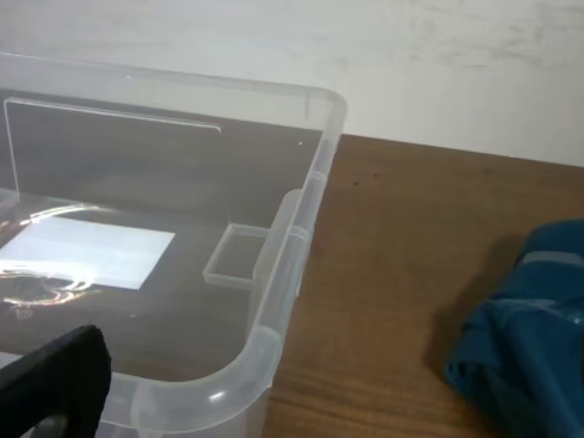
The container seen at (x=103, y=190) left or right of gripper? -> left
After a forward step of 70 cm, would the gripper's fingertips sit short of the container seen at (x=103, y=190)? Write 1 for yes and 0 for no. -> 0
